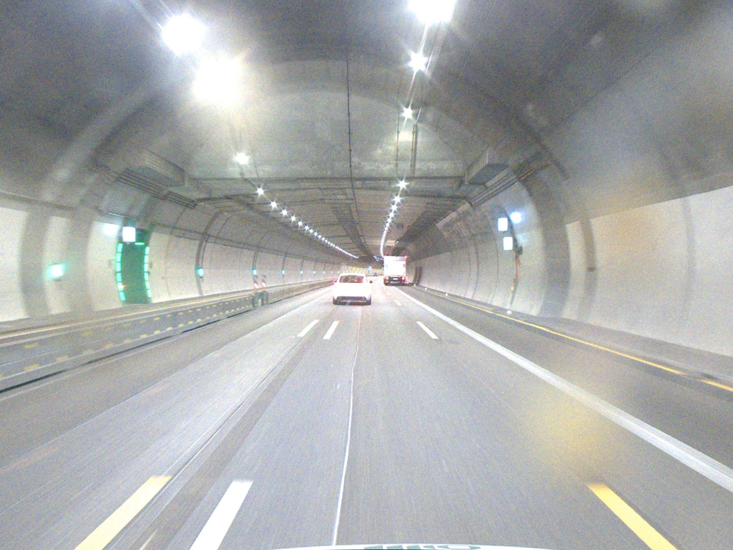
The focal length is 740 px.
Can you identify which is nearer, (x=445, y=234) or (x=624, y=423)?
(x=624, y=423)

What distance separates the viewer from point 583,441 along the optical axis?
687 centimetres

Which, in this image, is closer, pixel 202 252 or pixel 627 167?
pixel 627 167

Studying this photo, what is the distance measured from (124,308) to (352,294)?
396 inches

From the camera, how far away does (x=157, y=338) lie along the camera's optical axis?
15899 mm

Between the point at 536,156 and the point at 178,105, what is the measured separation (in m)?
11.9

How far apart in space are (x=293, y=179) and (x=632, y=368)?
2167 centimetres

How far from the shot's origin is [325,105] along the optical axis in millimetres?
27508

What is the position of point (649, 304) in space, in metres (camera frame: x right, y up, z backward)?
(6.78, -0.66, -17.57)

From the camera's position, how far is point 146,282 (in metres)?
31.9

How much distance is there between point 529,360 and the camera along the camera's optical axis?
13.2 meters

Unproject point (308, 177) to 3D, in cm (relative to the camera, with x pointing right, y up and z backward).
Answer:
(-243, 390, -3113)

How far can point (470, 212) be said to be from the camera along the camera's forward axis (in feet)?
126

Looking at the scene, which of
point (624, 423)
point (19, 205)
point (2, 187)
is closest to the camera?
point (624, 423)

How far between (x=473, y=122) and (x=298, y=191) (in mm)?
12721

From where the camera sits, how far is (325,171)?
101 ft

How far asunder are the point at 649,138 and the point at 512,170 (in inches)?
388

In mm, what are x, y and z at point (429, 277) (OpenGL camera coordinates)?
(6505, -234, -76676)

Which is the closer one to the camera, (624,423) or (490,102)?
(624,423)

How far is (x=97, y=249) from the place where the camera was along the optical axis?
26.2m

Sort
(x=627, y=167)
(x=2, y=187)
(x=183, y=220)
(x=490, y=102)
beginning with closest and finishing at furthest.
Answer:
(x=627, y=167) < (x=2, y=187) < (x=490, y=102) < (x=183, y=220)

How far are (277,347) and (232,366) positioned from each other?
10.2ft

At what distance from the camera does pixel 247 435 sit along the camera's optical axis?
696 centimetres
